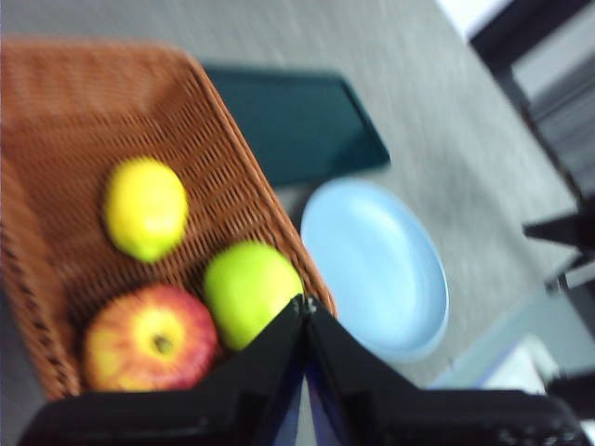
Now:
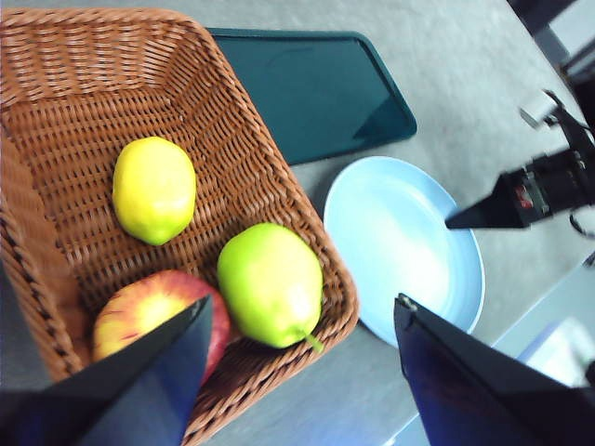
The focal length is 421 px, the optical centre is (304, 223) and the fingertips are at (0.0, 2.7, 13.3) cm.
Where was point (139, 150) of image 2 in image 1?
[132, 172]
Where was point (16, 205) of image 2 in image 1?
[14, 221]
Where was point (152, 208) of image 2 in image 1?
[145, 226]
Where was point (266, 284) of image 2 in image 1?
[252, 300]
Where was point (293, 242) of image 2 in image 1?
[277, 261]
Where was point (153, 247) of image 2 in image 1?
[141, 263]
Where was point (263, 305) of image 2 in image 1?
[249, 319]
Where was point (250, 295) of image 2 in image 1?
[236, 310]
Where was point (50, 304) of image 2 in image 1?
[44, 314]
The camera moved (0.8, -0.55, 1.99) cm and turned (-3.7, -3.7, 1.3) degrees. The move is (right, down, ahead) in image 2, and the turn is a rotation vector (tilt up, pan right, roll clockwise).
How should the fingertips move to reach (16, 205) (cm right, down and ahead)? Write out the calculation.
Match in image 1: (14, 221)
Lens distortion: small
Corrected for the turn = (14, 221) rotated by (3.7, 3.7, -1.3) degrees = (52, 200)
Parallax in x = 52 − 16 = 36 px
Pixels from centre = 52 − 304 = -252 px
Depth = (focal length × move right − pixels from centre × move ahead) ÷ parallax = (421 × 0.8 − (-252) × 1.99) ÷ 36 = (336.8 − (-501.48)) ÷ 36 = 838.28 ÷ 36 = 23.3 cm
Right of the camera = (x − centre x) × depth ÷ focal length = (16 − 304) × 23.3 ÷ 421 = -15.9 cm
Down from the camera = (y − centre y) × depth ÷ focal length = (205 − 223) × 23.3 ÷ 421 = -1.0 cm
From the fingertips = (right, down, depth) − fingertips = (-15.9, -1.0, 23.3) − (0.0, 2.7, 13.3) = (-15.9, -3.7, 10.0) cm
Between the fingers? no
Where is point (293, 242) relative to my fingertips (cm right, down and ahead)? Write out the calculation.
Match in image 1: (277, 261)
Lens distortion: small
Corrected for the turn = (277, 261) rotated by (3.7, 3.7, -1.3) degrees = (305, 234)
Parallax in x = 305 − 293 = 12 px
Pixels from centre = 305 − 304 = 1 px
Depth = (focal length × move right − pixels from centre × move ahead) ÷ parallax = (421 × 0.8 − 1 × 1.99) ÷ 12 = (336.8 − 1.99) ÷ 12 = 334.81 ÷ 12 = 27.9 cm
Right of the camera = (x − centre x) × depth ÷ focal length = (293 − 304) × 27.9 ÷ 421 = -0.7 cm
Down from the camera = (y − centre y) × depth ÷ focal length = (242 − 223) × 27.9 ÷ 421 = 1.3 cm
From the fingertips = (right, down, depth) − fingertips = (-0.7, 1.3, 27.9) − (0.0, 2.7, 13.3) = (-0.7, -1.4, 14.6) cm
Between the fingers? no
